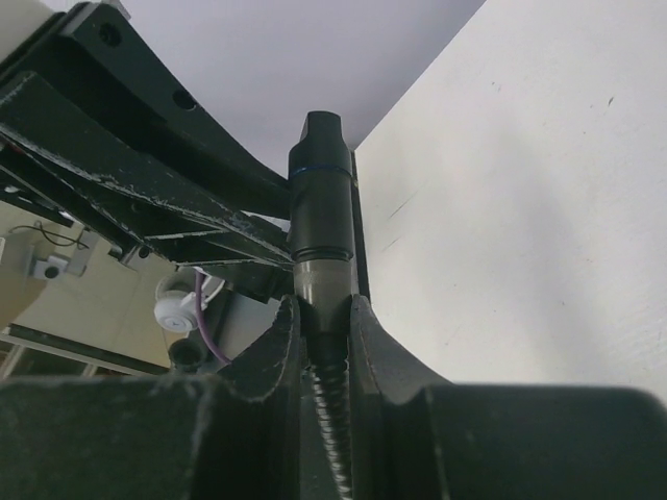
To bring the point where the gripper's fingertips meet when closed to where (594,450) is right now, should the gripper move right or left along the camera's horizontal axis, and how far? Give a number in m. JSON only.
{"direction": "right", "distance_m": 0.021}

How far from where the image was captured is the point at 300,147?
15.6cm

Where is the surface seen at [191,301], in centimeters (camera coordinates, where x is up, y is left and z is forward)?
(-9.2, 28.6, 81.0)

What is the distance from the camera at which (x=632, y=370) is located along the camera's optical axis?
8.23 inches

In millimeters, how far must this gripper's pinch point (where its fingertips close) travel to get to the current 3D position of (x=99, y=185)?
103

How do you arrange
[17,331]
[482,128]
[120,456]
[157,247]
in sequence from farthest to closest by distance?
[17,331]
[482,128]
[157,247]
[120,456]

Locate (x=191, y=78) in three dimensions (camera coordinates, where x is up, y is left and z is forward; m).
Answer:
(0.280, 0.227, 0.638)

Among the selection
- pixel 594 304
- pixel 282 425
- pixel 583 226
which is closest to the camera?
pixel 282 425

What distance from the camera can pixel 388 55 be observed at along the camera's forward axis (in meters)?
0.624

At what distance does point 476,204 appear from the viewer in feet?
1.181

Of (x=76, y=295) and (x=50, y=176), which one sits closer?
(x=50, y=176)

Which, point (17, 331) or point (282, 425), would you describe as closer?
point (282, 425)

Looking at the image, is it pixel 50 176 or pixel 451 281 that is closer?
pixel 50 176

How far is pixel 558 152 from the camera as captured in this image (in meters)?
0.309

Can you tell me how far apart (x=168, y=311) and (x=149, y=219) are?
2.300 feet

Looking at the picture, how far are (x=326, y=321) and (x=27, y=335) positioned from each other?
7.659 ft

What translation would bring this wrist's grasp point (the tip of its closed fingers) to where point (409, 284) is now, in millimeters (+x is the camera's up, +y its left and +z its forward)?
(-11, -73, 245)

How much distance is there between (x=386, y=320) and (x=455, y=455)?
376mm

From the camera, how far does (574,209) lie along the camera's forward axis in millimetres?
276

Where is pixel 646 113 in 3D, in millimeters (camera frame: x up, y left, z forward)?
(93, -203, 262)

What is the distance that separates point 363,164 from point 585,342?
430mm

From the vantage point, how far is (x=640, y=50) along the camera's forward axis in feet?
0.939

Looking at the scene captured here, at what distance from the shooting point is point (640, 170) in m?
0.249

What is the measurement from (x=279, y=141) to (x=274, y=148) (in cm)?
1.8

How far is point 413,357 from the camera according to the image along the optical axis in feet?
0.292

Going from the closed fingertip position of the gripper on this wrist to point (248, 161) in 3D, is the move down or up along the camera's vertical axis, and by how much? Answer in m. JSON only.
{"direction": "up", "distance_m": 0.058}

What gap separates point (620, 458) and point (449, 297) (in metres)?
0.320
